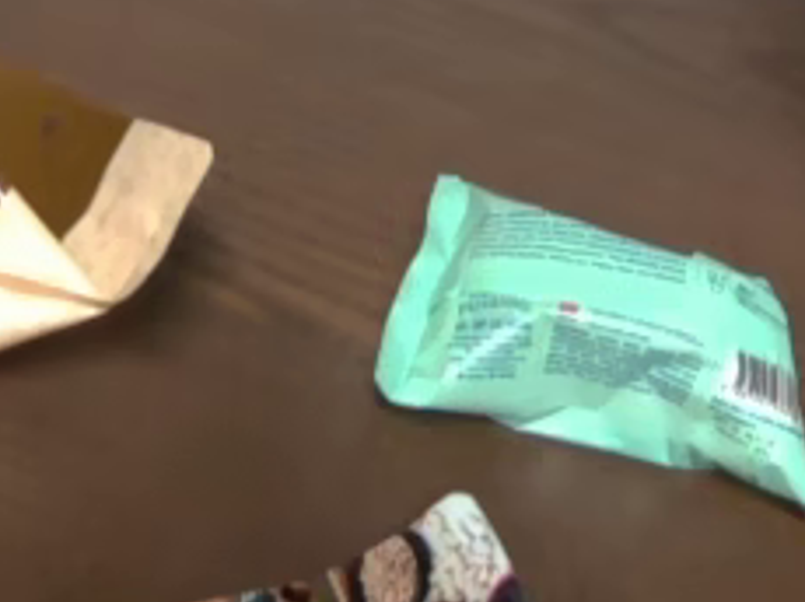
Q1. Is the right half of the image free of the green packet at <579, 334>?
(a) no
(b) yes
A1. a

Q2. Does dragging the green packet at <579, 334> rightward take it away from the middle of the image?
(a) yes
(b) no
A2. a

